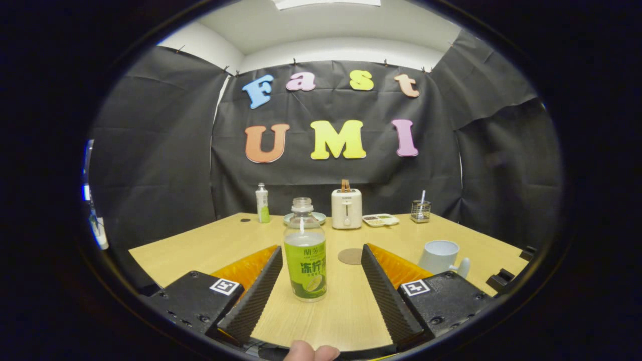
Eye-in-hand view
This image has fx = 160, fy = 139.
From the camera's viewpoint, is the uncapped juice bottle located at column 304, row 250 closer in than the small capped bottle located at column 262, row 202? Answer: Yes
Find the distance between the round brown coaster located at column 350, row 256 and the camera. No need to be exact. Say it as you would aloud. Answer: Three hundred seventy-eight millimetres
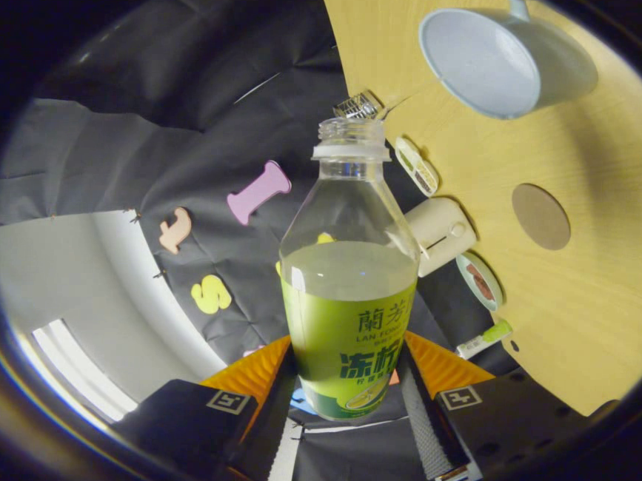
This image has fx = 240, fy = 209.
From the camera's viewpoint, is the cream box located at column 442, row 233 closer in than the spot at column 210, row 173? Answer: Yes
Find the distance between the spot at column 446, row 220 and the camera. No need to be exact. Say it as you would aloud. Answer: Four hundred sixty millimetres
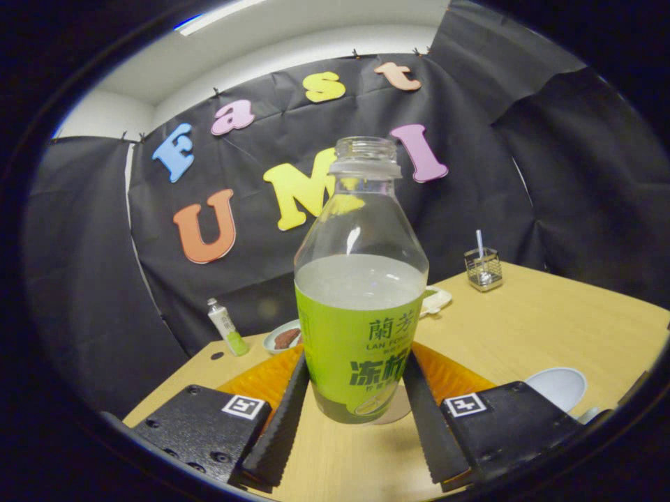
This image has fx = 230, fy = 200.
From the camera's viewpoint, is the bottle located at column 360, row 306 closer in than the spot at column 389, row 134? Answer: Yes
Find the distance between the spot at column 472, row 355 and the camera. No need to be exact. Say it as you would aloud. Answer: Two hundred seventy-four millimetres
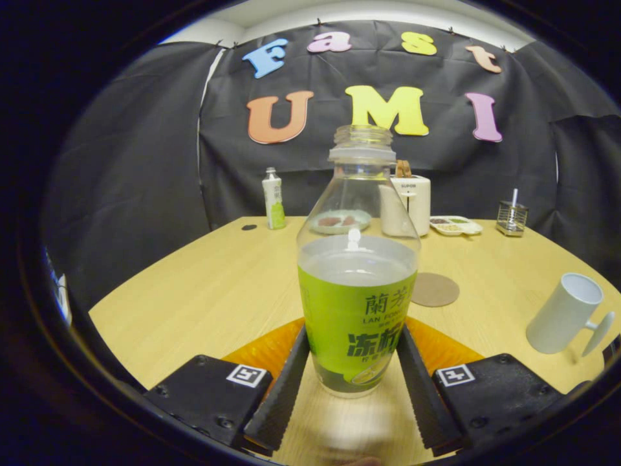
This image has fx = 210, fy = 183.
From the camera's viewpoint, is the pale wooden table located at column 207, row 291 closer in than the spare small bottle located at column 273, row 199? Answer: Yes
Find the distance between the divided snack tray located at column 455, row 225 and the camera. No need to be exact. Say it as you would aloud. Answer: Four hundred eighty-six millimetres
